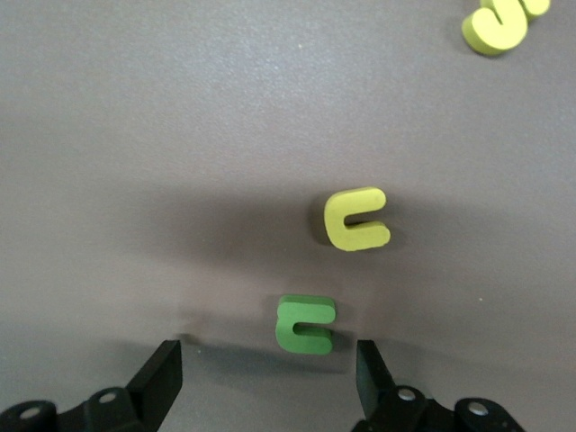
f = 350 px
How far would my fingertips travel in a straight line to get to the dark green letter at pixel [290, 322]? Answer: I estimate 1.2 inches.
